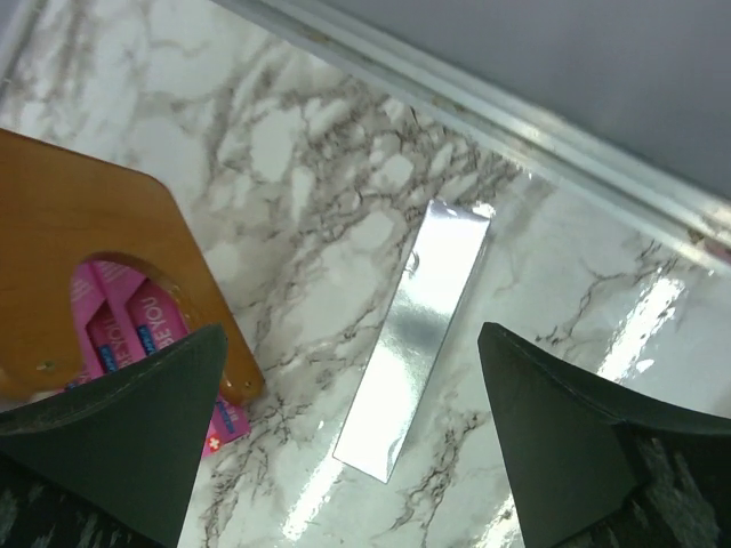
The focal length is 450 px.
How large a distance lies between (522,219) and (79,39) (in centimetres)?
40.5

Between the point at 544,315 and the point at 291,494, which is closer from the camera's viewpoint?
the point at 544,315

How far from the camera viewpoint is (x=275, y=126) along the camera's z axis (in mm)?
336

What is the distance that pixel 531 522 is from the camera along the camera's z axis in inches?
4.11

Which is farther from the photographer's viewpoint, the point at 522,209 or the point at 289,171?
the point at 289,171

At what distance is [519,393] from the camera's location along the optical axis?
11.1cm

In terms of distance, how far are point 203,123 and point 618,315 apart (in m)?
0.328

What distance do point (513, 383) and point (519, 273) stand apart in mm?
185

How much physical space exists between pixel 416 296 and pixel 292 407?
136mm

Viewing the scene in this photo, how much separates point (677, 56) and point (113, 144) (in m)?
0.406

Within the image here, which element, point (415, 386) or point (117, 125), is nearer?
point (415, 386)

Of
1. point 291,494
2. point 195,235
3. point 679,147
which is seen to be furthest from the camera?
point 195,235

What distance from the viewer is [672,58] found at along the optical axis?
236mm

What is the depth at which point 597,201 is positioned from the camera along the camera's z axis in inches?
10.87

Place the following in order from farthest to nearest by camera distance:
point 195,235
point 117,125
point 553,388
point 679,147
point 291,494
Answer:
point 117,125, point 195,235, point 291,494, point 679,147, point 553,388

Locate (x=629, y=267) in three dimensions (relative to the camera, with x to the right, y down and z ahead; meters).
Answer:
(0.159, -0.005, 0.270)

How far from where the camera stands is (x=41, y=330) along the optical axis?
199mm

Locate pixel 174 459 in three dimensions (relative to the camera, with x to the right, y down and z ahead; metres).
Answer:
(-0.048, 0.045, 0.110)

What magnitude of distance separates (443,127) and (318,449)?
243 millimetres

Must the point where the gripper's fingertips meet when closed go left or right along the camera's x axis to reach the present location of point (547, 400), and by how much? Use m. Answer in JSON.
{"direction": "right", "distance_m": 0.043}

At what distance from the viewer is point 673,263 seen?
0.866ft

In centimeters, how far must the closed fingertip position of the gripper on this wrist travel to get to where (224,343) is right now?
4.3

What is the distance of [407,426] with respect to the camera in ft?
0.866

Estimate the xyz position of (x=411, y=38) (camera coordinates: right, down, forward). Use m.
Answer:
(0.030, -0.164, 0.306)

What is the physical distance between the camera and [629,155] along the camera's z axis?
0.889 ft

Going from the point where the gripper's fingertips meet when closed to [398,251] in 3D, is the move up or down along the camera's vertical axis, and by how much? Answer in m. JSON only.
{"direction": "up", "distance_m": 0.037}

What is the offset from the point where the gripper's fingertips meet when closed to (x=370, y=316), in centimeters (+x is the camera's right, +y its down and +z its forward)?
(0.7, 0.9, 16.5)
